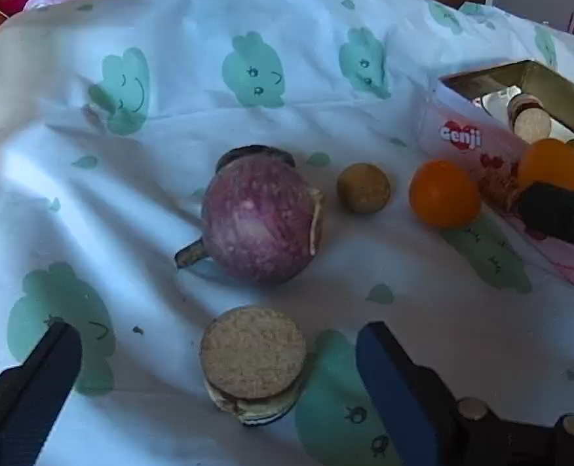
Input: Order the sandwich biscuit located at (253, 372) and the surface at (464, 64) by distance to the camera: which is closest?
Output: sandwich biscuit located at (253, 372)
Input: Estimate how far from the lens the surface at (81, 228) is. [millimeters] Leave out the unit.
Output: 167
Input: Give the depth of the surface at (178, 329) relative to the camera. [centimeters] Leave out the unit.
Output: 14.6
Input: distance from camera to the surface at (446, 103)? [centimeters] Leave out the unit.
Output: 22.5
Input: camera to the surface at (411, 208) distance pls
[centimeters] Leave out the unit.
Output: 21.0
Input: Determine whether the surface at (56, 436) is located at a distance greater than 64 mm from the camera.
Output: yes
